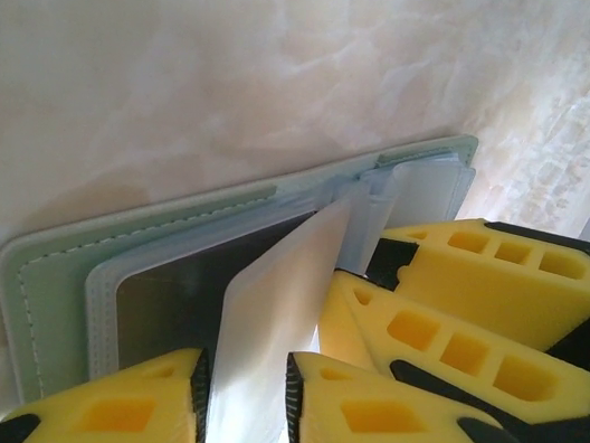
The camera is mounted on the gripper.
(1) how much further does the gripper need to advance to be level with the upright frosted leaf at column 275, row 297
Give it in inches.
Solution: 0.4 inches
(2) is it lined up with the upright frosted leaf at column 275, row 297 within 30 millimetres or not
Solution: yes
